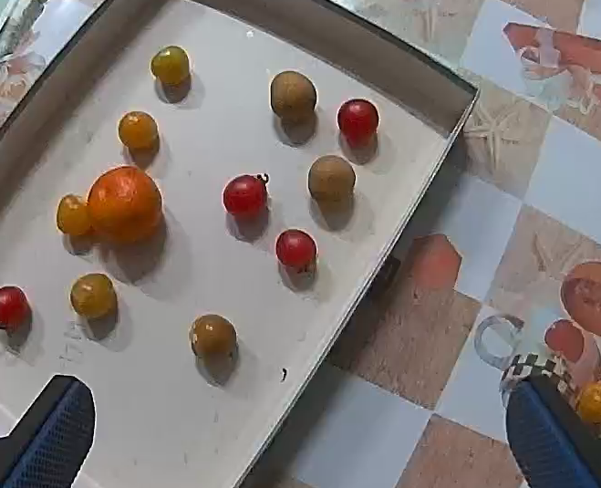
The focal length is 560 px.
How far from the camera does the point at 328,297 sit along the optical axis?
28.6 centimetres

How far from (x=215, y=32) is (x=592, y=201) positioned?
0.248 m

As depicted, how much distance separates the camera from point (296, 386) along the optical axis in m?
0.277

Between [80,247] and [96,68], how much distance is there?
111 millimetres

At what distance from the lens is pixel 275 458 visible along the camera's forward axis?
272 millimetres

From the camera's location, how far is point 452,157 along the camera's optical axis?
30.6cm

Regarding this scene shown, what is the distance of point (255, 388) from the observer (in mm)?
276

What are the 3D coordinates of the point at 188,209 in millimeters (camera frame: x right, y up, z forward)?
(-59, 18, 293)

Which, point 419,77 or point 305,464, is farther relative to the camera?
point 419,77

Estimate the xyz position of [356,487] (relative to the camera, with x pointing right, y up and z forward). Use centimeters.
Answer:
(2.9, -12.6, 27.0)

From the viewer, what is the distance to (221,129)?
304mm

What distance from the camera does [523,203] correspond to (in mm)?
301

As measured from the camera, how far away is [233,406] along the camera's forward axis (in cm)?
27.3

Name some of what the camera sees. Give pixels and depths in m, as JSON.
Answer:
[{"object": "lone yellow tomato", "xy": [595, 402], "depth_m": 0.262}]

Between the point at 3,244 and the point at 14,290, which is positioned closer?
the point at 14,290

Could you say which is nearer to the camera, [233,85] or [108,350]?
[108,350]

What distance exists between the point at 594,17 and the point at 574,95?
7.2 centimetres

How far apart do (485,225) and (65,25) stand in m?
0.288
